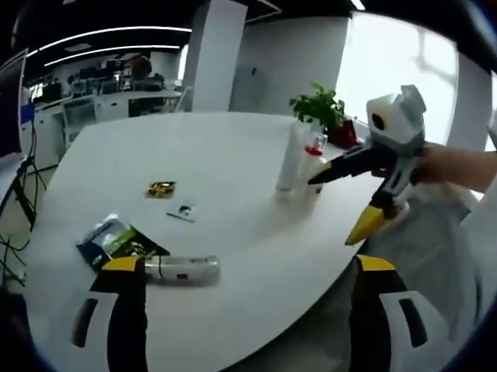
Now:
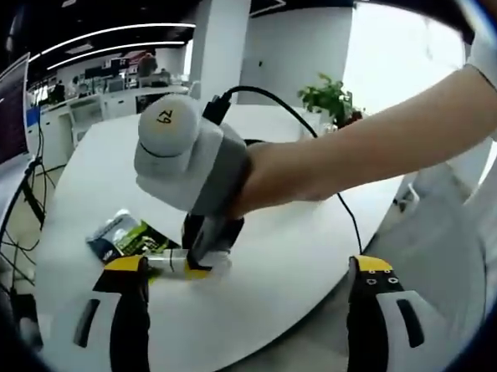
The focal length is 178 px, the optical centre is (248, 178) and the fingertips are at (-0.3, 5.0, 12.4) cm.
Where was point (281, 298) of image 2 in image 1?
[273, 303]
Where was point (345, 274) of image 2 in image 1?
[336, 281]
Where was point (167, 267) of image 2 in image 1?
[156, 274]
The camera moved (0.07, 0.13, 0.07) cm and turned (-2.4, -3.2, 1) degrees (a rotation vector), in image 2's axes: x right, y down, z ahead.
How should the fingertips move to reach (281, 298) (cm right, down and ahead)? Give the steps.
In image 1: (273, 303)
Lens distortion: too large to triangulate
Depth ~ 20.1 cm
Right of the camera ~ 4.5 cm
Down from the camera ~ 16.4 cm
From the fingertips = (right, down, depth) - fingertips = (4.5, 16.4, 20.1) - (-0.3, 5.0, 12.4) = (4.8, 11.4, 7.7) cm
Between the fingers? no
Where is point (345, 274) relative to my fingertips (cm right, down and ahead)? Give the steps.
In image 1: (336, 281)
Lens distortion: too large to triangulate
Depth ~ 23.3 cm
Right of the camera ~ 16.1 cm
Down from the camera ~ 16.0 cm
From the fingertips = (right, down, depth) - fingertips = (16.1, 16.0, 23.3) - (-0.3, 5.0, 12.4) = (16.4, 11.0, 10.9) cm
Between the fingers? no
